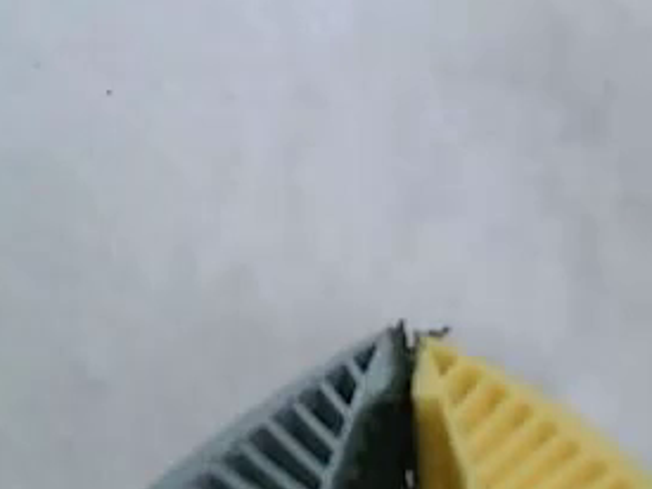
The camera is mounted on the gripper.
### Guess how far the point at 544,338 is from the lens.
0.181 m.

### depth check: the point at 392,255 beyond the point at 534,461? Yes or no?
Yes.

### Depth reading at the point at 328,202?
0.202 m.

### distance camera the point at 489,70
0.204 m.

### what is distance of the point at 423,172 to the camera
0.199 m.

